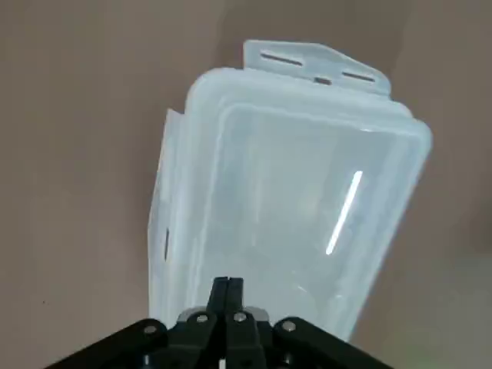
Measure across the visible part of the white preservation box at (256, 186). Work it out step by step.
Actual size ≈ 23.6 cm
Opposite edges: (158, 170), (403, 212)
Size in the image = √((403 − 158)² + (212 − 170)²) = 249 px
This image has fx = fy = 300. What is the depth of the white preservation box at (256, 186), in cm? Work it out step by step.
Depth = focal length × actual size ÷ size in the image = 300 × 23.6 ÷ 249 = 28.4 cm
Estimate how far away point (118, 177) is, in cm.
32.0
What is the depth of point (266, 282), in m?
0.323
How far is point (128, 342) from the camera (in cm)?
9.6
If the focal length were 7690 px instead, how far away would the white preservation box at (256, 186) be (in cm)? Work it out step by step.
Depth = focal length × actual size ÷ size in the image = 7690 × 23.6 ÷ 249 = 728.9 cm
